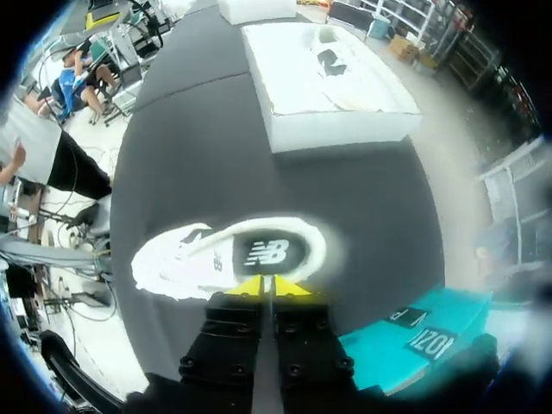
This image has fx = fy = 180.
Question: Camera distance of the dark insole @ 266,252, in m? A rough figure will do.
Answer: approximately 0.22m

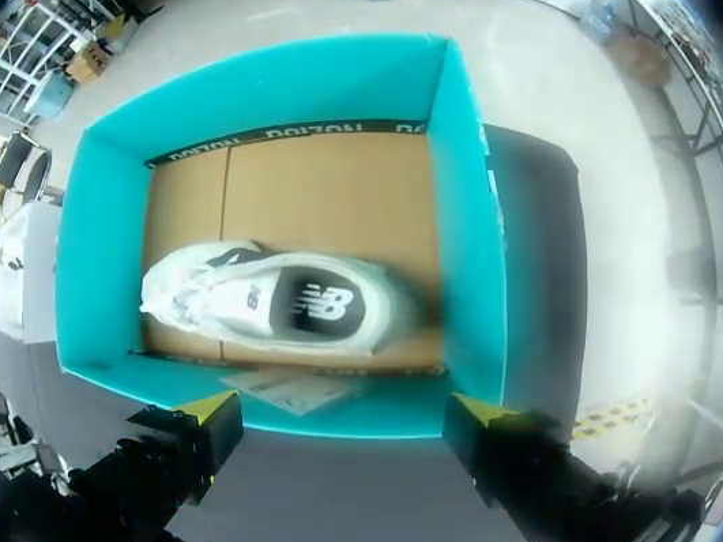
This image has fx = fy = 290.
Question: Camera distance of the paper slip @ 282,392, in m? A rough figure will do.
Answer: approximately 0.21m

